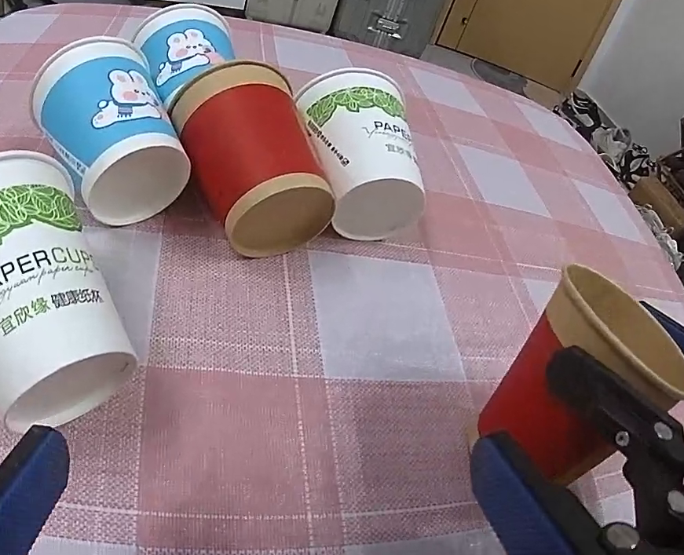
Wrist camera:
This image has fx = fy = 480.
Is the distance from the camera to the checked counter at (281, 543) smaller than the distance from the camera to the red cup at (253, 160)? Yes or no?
Yes.
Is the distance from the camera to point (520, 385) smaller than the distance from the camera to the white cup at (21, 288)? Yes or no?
No.
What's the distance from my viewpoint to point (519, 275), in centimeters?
31.5 cm.
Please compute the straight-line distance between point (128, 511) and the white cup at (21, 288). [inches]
3.4 in.
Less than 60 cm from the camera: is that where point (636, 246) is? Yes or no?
Yes.
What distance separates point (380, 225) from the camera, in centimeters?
27.0 cm.
